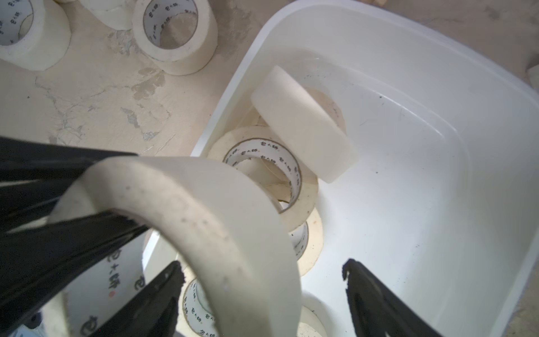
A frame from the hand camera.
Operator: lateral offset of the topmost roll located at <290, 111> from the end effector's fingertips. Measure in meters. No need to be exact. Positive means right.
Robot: +0.02
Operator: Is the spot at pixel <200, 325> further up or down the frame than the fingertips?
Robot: down
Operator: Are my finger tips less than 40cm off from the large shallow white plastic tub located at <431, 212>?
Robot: yes
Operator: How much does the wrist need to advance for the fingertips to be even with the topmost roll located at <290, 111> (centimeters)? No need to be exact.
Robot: 9
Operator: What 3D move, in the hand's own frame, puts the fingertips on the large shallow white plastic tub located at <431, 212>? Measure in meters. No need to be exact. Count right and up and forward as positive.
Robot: +0.23, -0.09, +0.15
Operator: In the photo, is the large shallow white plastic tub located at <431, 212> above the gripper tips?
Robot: yes
